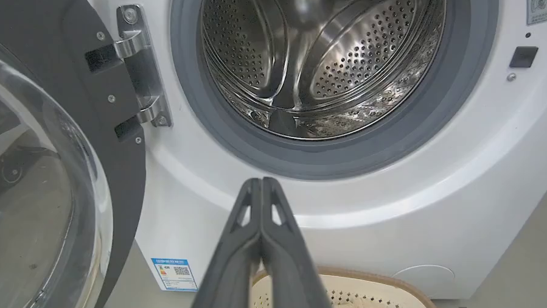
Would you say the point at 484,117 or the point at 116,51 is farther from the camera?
Farther: the point at 484,117
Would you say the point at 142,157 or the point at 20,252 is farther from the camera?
Farther: the point at 142,157
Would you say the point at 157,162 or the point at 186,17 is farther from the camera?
Farther: the point at 157,162
